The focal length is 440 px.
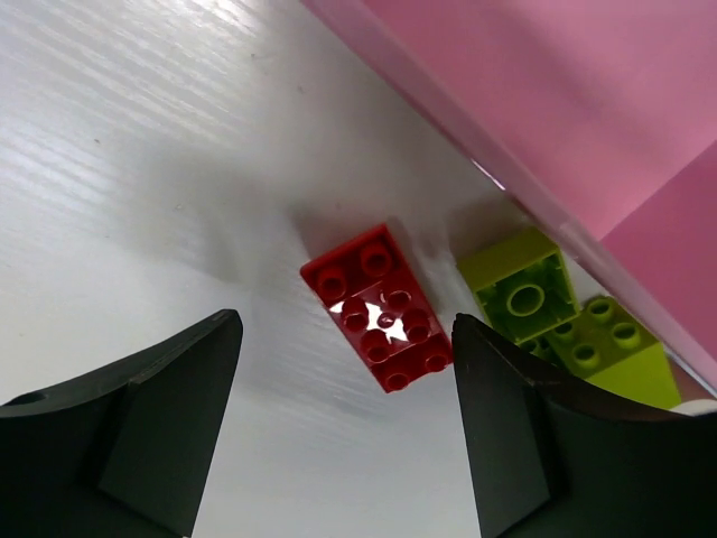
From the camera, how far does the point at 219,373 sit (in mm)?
129

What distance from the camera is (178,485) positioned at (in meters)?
0.102

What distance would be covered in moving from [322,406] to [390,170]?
0.353ft

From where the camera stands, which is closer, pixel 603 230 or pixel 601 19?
pixel 601 19

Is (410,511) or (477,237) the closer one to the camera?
(477,237)

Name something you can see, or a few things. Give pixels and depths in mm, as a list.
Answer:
- pink bin (583, 101): 141 mm
- red brick (379, 305): 148 mm

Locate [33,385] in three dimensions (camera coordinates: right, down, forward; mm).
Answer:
(-130, 44, 173)

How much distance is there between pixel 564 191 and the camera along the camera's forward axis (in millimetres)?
155

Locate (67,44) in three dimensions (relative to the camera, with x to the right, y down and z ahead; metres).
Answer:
(-0.080, -0.063, 0.120)

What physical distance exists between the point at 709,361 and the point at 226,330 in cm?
12.6

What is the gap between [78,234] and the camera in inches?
5.76

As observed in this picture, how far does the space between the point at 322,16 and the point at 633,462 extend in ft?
0.409

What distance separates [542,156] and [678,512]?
124mm

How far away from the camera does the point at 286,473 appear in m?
0.213

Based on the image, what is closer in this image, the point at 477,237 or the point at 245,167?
the point at 245,167

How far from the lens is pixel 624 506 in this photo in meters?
0.055

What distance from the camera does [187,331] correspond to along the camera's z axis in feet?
0.399

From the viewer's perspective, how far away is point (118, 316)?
0.162 metres
